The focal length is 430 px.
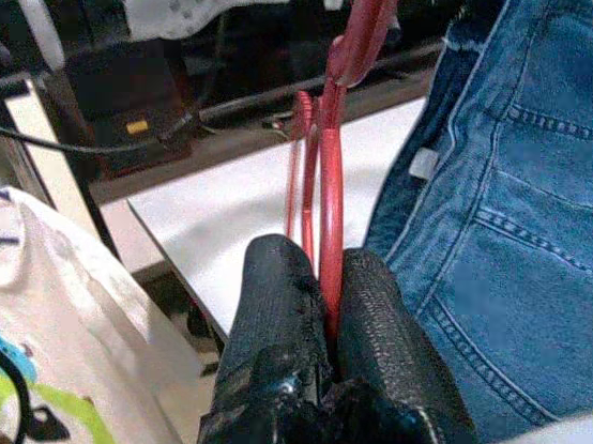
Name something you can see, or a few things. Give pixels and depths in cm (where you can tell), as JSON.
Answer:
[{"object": "red wire hanger", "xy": [331, 186]}, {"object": "white printed shirt", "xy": [37, 325], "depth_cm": 50.6}]

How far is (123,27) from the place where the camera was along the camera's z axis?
0.819ft

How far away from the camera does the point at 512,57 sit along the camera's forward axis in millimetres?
275

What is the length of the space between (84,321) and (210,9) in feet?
1.375

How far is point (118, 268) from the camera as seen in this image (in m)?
0.542

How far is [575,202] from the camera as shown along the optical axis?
262 millimetres

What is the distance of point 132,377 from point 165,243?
0.217m

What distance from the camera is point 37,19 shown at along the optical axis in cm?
22.1

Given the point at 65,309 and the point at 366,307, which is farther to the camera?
the point at 65,309

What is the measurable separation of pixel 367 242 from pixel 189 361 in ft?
1.169

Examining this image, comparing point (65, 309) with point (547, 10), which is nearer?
point (547, 10)

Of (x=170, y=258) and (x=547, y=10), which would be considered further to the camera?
(x=170, y=258)

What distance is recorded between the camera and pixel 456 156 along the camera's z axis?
27.1cm

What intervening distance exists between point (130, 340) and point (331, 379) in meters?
0.546

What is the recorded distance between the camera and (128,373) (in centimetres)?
56.3

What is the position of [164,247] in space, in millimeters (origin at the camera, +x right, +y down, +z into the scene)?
(-144, 28, 465)

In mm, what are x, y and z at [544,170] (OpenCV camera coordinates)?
(153, -32, 272)

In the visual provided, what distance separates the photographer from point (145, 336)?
55.4 centimetres
